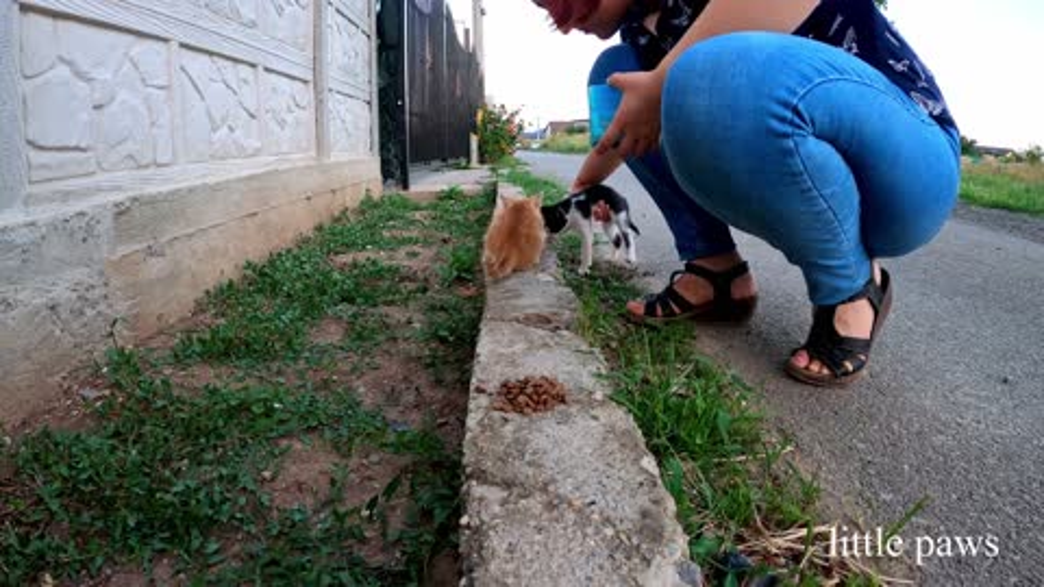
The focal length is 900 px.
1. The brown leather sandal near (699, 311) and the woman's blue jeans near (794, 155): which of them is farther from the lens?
the brown leather sandal
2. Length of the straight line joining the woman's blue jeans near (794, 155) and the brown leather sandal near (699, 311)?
52.7 cm
